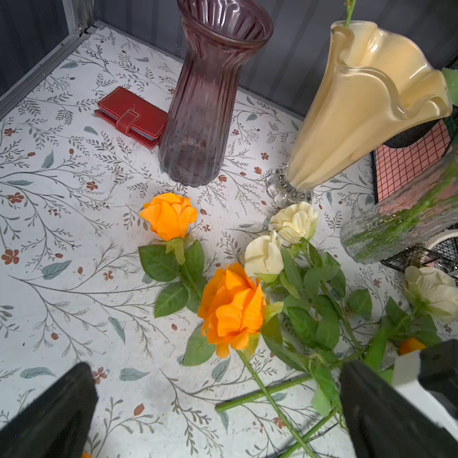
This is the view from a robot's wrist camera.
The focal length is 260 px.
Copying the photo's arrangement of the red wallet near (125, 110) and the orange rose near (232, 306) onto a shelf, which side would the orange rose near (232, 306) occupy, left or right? right
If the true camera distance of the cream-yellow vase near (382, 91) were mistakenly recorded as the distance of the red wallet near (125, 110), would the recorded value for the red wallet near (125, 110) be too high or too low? too low
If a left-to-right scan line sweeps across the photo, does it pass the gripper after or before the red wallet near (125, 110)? after
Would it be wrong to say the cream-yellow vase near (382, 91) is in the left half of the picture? yes
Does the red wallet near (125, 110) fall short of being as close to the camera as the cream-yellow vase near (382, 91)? yes
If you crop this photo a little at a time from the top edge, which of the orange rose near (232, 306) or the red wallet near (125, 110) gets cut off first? the red wallet
